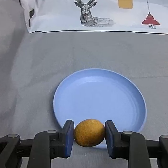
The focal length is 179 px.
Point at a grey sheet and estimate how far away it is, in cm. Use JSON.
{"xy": [4, 74], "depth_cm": 34.5}
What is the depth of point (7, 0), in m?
0.393
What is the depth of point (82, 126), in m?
0.129
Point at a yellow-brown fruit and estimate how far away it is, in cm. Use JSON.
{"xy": [89, 132], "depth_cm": 12.5}
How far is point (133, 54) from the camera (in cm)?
52.9
